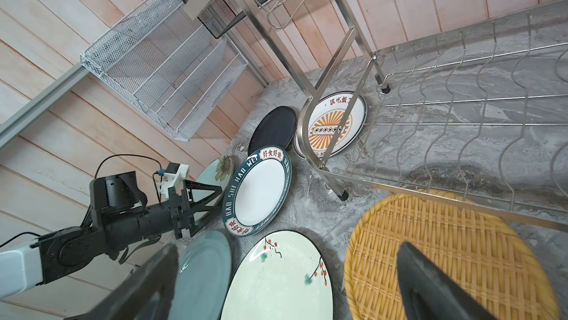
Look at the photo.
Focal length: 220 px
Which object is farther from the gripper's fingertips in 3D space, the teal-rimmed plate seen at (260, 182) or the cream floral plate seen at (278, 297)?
The teal-rimmed plate.
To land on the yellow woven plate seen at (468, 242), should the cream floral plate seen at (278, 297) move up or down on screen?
Up.
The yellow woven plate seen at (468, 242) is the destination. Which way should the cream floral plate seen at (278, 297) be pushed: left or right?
Right.
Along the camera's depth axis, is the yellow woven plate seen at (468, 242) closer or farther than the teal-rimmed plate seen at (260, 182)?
Closer.
